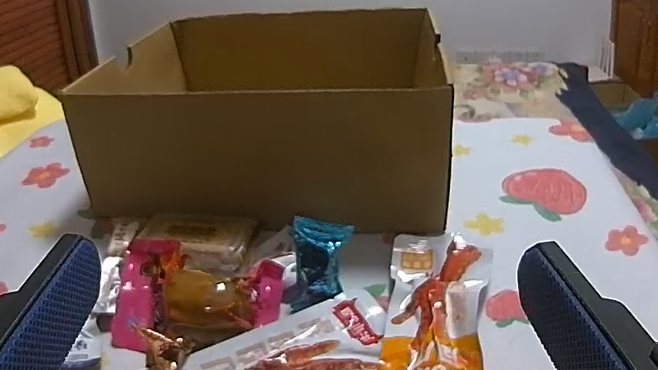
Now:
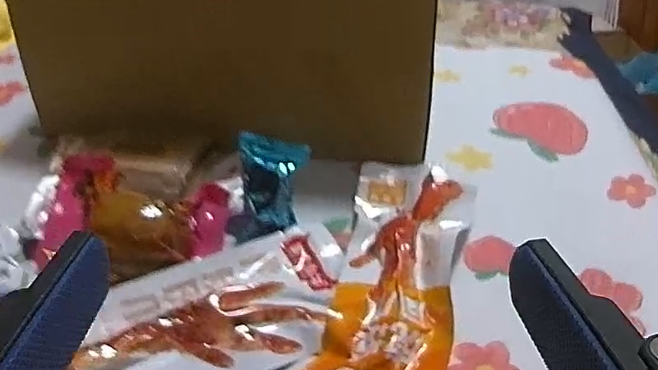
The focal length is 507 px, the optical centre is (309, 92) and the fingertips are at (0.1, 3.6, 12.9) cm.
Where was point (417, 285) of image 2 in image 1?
[450, 334]
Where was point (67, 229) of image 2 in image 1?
[135, 303]
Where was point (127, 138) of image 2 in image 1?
[181, 221]
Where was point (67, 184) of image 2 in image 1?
[132, 264]
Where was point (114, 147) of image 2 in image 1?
[170, 229]
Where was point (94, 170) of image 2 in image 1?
[159, 252]
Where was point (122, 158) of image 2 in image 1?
[181, 240]
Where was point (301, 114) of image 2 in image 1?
[335, 194]
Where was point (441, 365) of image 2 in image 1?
out of view
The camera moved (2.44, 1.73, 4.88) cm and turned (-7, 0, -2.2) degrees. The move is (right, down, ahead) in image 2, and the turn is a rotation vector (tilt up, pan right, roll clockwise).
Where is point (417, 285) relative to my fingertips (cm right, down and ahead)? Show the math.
In image 1: (450, 334)
Lens distortion: too large to triangulate
Depth by eye ≈ 22.5 cm
Right of the camera ≈ 5.1 cm
Down from the camera ≈ 9.1 cm
Offset = (right, down, depth) − fingertips = (5.1, 9.1, 22.5) − (0.1, 3.6, 12.9) = (5.0, 5.5, 9.6) cm
Would the fingertips close on that exact spot? no
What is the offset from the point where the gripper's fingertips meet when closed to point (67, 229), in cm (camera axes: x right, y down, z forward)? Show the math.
In image 1: (135, 303)
Lens distortion: too large to triangulate
Depth by eye ≈ 26.4 cm
Right of the camera ≈ -14.1 cm
Down from the camera ≈ 8.0 cm
Offset = (right, down, depth) − fingertips = (-14.1, 8.0, 26.4) − (0.1, 3.6, 12.9) = (-14.2, 4.4, 13.5) cm
Would the fingertips close on that exact spot? no
